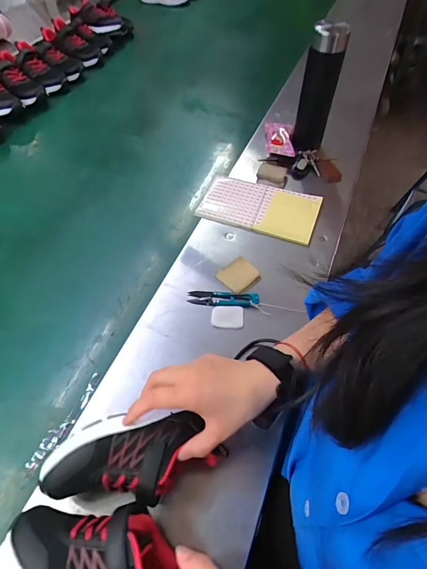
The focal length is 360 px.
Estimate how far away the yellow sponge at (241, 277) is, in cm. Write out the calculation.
Opposite edges: (225, 286), (252, 264)
Physical span ≈ 5.6 cm
Span in the image = √((252 − 225)² + (286 − 264)²) = 35 px
Depth = focal length × physical span ÷ span in the image = 360 × 5.6 ÷ 35 = 57.6 cm
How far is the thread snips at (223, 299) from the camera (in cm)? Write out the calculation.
Opposite edges: (188, 298), (259, 300)
Physical span ≈ 11.0 cm
Span in the image = √((259 − 188)² + (300 − 298)²) = 71 px
Depth = focal length × physical span ÷ span in the image = 360 × 11.0 ÷ 71 = 55.8 cm
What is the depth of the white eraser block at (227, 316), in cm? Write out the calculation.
Opposite edges: (210, 317), (243, 317)
Physical span ≈ 4.9 cm
Span in the image = 243 − 210 = 33 px
Depth = focal length × physical span ÷ span in the image = 360 × 4.9 ÷ 33 = 53.5 cm
